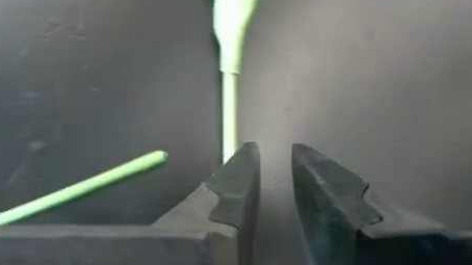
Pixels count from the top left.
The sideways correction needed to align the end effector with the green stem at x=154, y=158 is 4.8 centimeters left.
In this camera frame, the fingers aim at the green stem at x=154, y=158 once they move down.
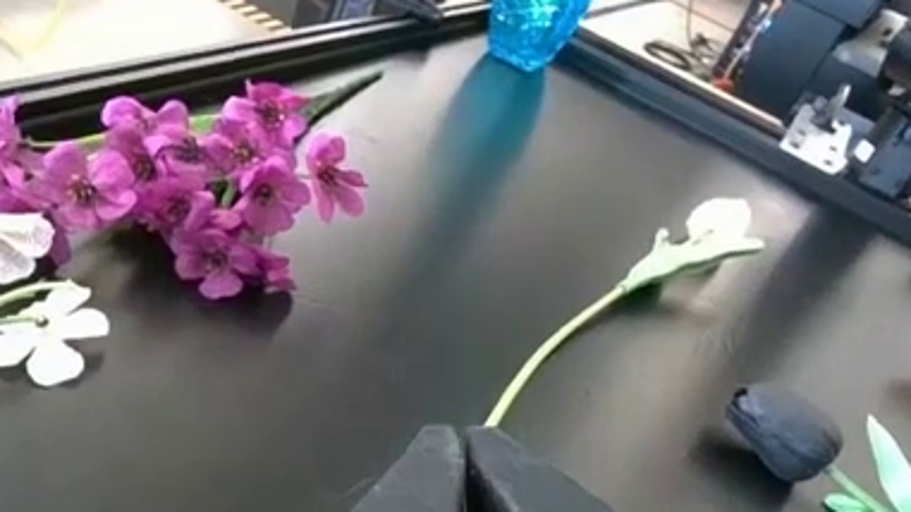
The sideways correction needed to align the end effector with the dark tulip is 14.6 centimeters right.
